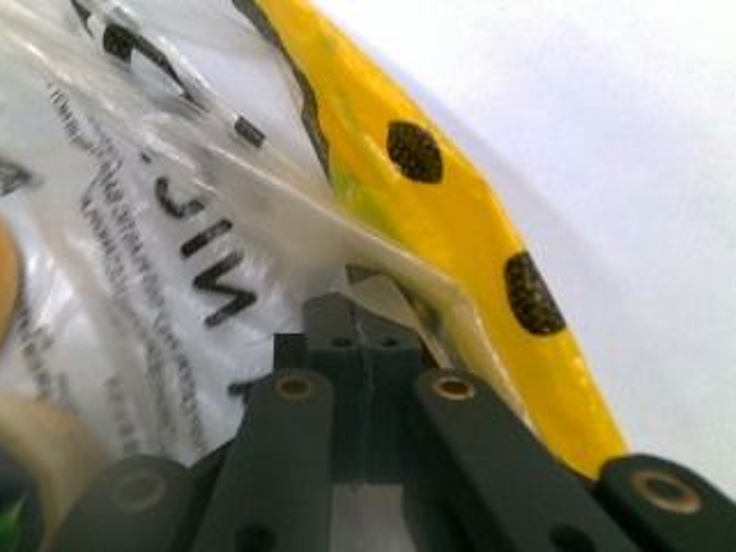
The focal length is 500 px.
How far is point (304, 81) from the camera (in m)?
0.110
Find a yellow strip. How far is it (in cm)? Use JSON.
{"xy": [456, 219], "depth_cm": 9.4}
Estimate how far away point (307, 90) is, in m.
0.110
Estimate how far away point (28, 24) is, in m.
0.135
